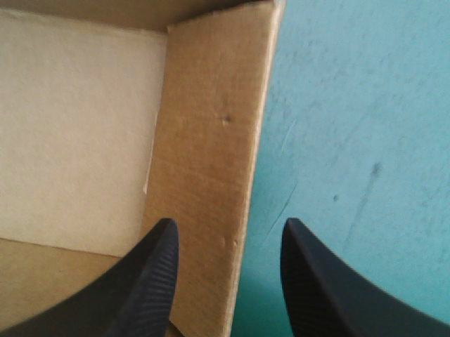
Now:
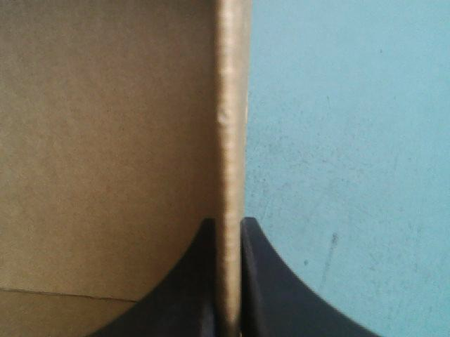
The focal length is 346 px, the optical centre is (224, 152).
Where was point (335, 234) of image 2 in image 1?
[377, 164]
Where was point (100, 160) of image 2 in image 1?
out of view
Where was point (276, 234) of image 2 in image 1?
[301, 166]
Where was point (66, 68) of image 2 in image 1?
out of view
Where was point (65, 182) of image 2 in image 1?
out of view
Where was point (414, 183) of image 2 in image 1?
out of view
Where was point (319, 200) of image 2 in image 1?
[359, 123]
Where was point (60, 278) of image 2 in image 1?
out of view
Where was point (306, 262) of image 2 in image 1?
[336, 197]
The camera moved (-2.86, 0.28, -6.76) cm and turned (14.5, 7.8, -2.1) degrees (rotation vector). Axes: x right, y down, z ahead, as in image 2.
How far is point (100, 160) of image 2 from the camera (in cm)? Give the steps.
Same point in image 1: out of view, so can't triangulate
Depth by eye ≈ 16.6 cm
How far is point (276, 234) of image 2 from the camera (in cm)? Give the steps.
Same point in image 1: (301, 166)
Lens distortion: small
Without the rotation = (301, 166) rotated by (-14.5, -7.8, 2.1) degrees = (253, 257)
Disparity in x = 253 - 276 = -23 px
Pixels from centre = 253 - 224 = 29 px
Depth = (focal length × move right - pixels from centre × move ahead) / disparity = (346 × (-2.86) - 29 × (-6.76)) / (-23) = (-989.56 - (-196.04)) / (-23) = -793.52 / (-23) = 34.5 cm
